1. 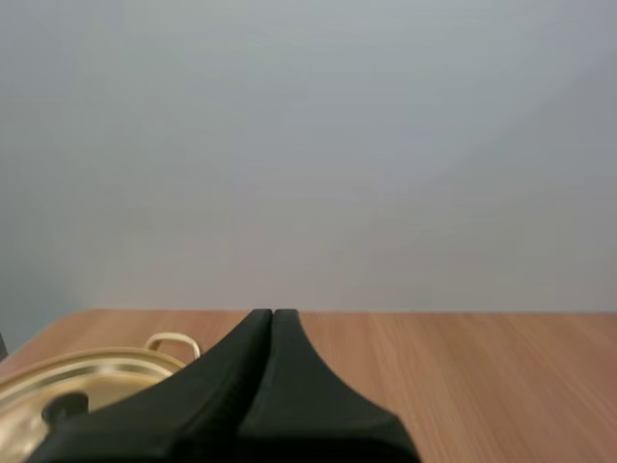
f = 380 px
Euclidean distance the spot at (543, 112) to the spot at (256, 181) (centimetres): 35.2
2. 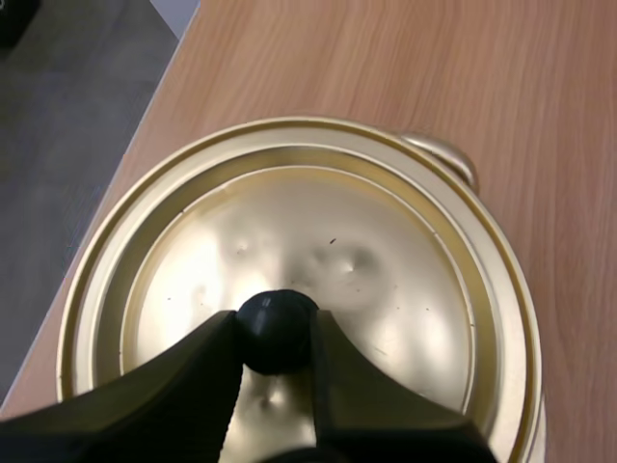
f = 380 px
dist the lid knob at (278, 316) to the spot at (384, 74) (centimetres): 21.8
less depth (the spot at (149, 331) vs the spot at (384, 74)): spot at (149, 331)
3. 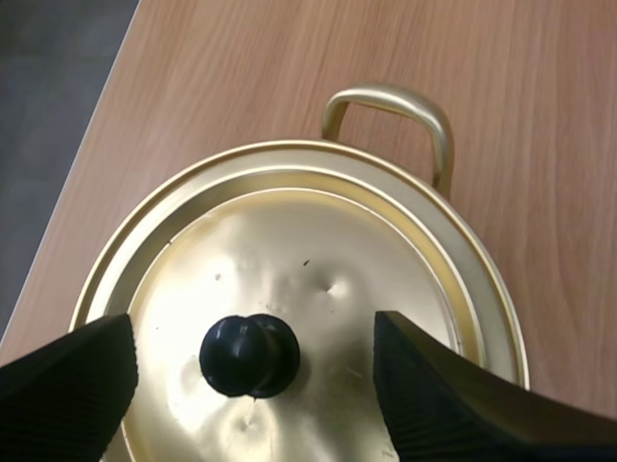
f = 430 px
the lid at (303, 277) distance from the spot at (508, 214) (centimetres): 12.1
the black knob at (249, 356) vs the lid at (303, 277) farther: lid
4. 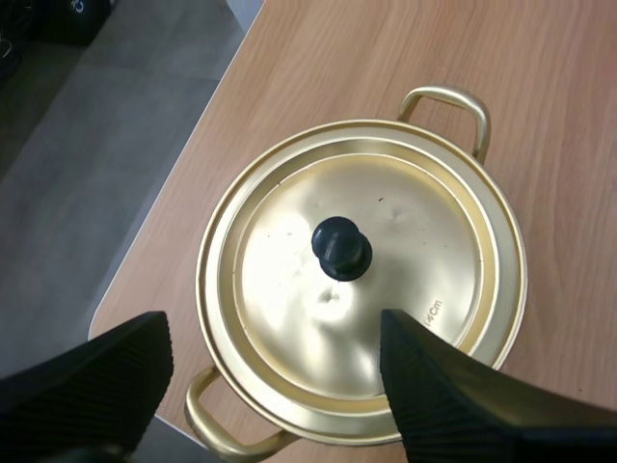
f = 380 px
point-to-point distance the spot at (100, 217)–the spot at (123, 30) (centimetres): 94.8
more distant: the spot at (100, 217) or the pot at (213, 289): spot at (100, 217)
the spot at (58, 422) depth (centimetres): 6.9
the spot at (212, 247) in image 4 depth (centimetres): 21.7
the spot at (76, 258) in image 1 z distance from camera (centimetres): 50.1
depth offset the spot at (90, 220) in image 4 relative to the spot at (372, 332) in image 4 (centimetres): 116.3
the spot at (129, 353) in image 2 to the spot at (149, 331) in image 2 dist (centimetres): 1.1
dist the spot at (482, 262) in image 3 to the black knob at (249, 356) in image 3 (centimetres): 8.1
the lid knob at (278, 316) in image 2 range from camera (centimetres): 11.4
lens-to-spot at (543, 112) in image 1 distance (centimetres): 43.8
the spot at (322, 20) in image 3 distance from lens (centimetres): 27.9
